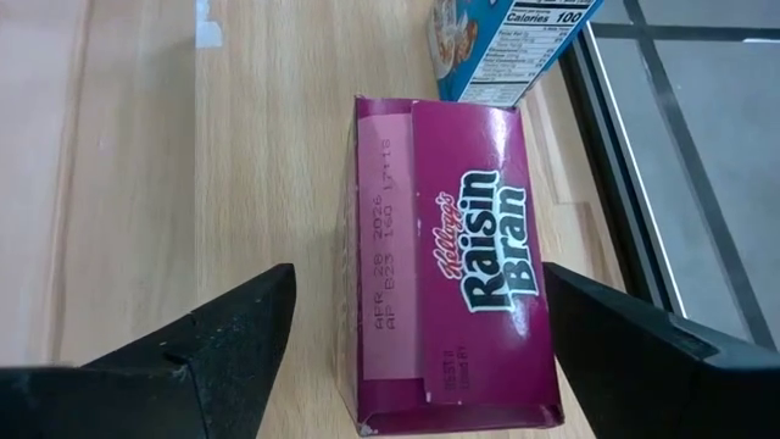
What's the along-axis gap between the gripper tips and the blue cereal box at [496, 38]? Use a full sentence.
Only counting the approach direction, the blue cereal box at [496, 38] is forward of the fingertip plane by 97 mm.
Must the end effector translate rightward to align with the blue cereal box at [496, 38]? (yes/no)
Yes
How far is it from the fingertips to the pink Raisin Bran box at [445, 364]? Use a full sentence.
From the fingertips, the distance to the pink Raisin Bran box at [445, 364] comes to 35 mm.
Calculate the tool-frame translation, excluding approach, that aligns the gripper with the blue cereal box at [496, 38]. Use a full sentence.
It's 37 mm right and 68 mm up in the gripper's frame.
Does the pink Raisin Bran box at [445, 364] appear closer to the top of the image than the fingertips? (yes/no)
No.
